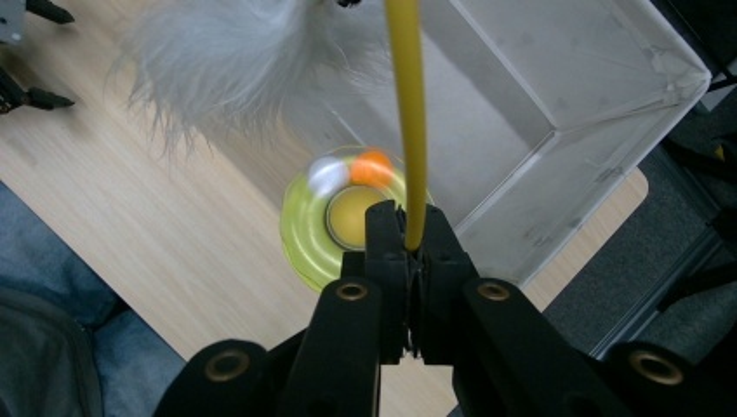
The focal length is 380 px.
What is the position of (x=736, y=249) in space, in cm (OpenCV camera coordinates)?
(122.9, 13.8, 125.5)

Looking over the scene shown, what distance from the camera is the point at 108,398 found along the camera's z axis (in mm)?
450

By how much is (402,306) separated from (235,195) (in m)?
0.41

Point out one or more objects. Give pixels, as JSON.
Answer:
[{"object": "thin yellow wand", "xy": [409, 113]}]

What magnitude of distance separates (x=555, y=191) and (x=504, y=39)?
226 millimetres

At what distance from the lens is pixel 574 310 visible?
119.4 centimetres

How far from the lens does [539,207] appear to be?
0.38 meters

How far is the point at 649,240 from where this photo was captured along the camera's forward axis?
123.8 centimetres

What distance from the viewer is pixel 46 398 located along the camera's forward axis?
40.6cm

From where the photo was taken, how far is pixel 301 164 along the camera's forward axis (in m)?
0.47

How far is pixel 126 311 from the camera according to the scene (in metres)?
0.55

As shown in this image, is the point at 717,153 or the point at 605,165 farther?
the point at 717,153

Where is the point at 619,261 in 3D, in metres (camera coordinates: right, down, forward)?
(0.818, 0.174, 1.220)

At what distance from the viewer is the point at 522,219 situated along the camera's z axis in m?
0.39

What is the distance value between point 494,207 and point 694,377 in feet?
1.44

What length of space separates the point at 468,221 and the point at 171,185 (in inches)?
14.45

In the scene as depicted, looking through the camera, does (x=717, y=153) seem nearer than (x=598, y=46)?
No

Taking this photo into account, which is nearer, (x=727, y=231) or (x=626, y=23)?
(x=626, y=23)
